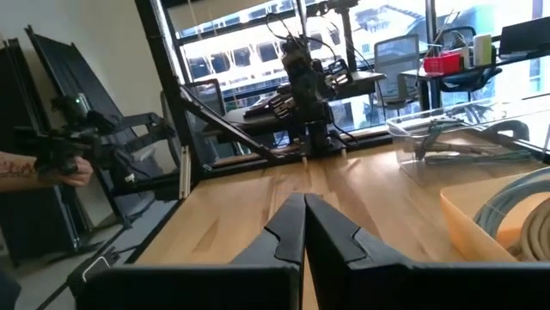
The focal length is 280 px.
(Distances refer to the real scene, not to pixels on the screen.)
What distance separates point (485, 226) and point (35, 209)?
3.16 meters

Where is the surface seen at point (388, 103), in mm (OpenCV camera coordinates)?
(1293, -625, 3310)

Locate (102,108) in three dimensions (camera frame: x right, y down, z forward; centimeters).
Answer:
(-184.1, -49.0, 286.0)

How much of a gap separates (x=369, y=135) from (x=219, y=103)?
142.7 cm

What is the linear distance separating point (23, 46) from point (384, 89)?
3520 millimetres

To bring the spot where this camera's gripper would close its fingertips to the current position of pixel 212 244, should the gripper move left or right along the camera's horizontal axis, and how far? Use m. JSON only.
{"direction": "left", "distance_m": 0.128}

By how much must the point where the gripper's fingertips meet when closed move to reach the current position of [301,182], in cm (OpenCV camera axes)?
(3.8, 4.2, 54.2)

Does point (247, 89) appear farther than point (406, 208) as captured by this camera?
Yes

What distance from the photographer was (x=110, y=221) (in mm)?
3062

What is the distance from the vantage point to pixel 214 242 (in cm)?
48.6

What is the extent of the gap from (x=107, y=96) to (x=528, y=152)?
3.57m

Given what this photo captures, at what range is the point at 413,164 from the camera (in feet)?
1.94

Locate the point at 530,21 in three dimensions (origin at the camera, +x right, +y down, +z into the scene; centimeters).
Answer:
(204.6, -109.7, 225.9)

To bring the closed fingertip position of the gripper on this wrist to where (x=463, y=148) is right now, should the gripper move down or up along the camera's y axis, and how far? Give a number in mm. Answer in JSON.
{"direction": "up", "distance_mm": 34}

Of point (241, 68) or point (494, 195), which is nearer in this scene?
point (494, 195)

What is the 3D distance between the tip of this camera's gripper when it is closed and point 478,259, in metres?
0.29

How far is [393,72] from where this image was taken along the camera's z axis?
326.0 centimetres

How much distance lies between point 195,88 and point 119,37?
1.77 metres

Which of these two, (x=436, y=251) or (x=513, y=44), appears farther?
(x=513, y=44)

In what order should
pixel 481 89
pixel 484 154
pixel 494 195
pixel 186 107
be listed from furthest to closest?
pixel 481 89, pixel 186 107, pixel 484 154, pixel 494 195

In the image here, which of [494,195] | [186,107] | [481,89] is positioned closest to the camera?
[494,195]

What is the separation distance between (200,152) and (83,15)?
3270 mm

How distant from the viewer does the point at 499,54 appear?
2.30 m

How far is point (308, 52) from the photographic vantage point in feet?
2.04

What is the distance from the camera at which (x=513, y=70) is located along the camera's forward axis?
3.50 metres

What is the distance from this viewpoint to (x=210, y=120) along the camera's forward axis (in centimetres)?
77.0

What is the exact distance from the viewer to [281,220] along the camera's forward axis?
0.260 ft
